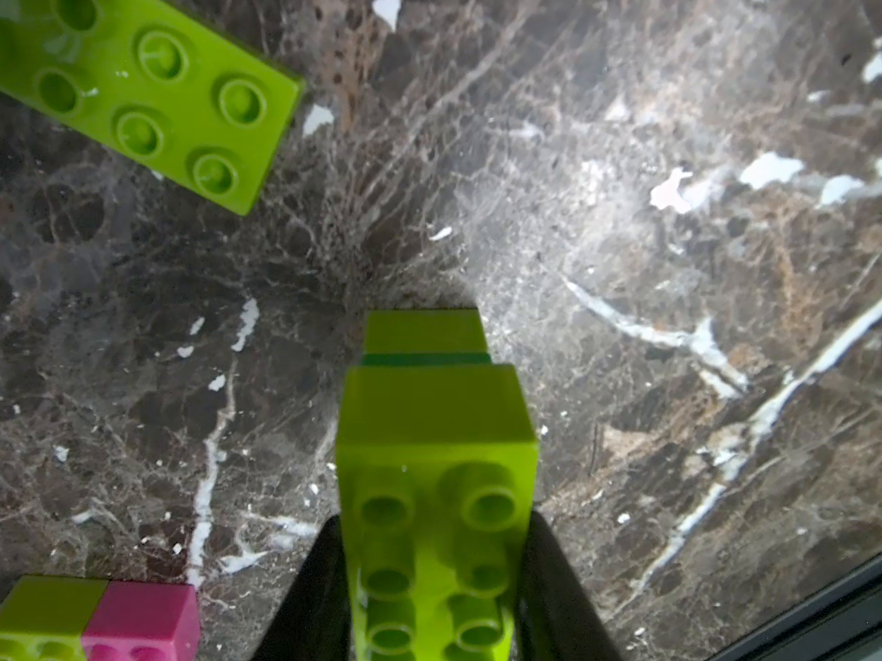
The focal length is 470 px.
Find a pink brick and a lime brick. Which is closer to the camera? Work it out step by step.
Pink brick: at (141, 635), depth ≈ 16.4 cm
Lime brick: at (436, 456), depth ≈ 7.2 cm
Comparison: 7.2 < 16.4
Answer: lime brick
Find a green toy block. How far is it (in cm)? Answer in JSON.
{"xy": [54, 30], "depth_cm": 9.0}
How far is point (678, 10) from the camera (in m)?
0.101
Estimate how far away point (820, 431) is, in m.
0.155
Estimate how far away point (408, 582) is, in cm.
7.9
